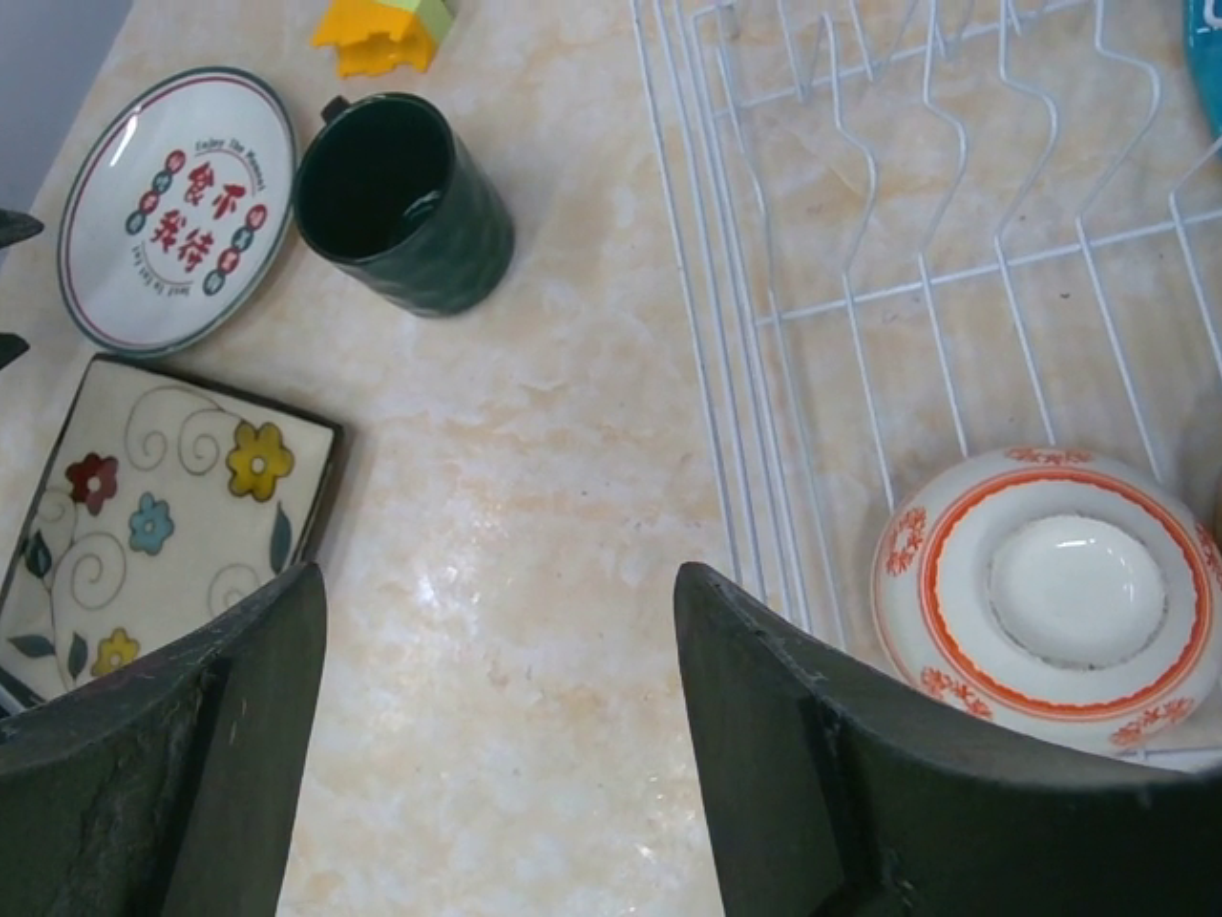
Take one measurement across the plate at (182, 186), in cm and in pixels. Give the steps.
Actual size: about 20.6 cm
Edge pixels: (109, 349), (246, 74)
Apparent size = sqrt((246 - 109)^2 + (349 - 74)^2) = 307 px
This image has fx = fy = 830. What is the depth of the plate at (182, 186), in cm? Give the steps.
Depth = focal length * actual size / apparent size = 830 * 20.6 / 307 = 55.7 cm
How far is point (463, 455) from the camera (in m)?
0.438
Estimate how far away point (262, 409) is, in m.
0.469
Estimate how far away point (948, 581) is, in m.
0.276
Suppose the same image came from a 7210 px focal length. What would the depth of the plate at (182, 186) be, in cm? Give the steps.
Depth = focal length * actual size / apparent size = 7210 * 20.6 / 307 = 483.8 cm
